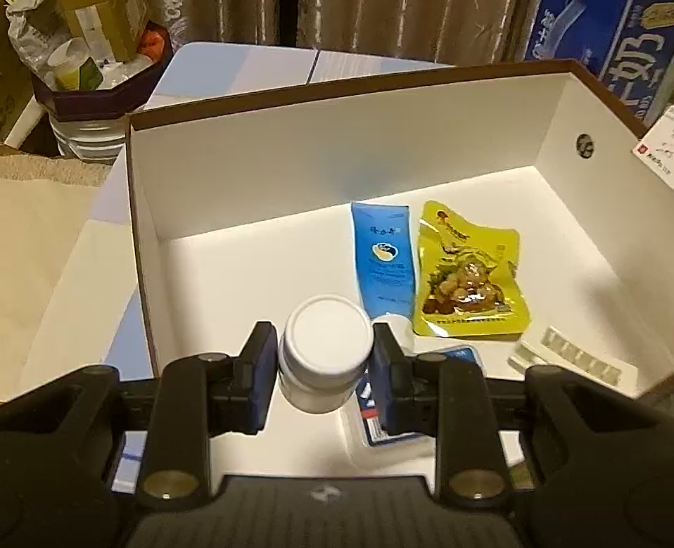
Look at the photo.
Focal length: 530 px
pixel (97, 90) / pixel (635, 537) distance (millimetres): 1007
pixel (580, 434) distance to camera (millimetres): 72
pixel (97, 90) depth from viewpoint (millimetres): 856
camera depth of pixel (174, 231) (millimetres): 370
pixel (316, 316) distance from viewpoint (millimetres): 141
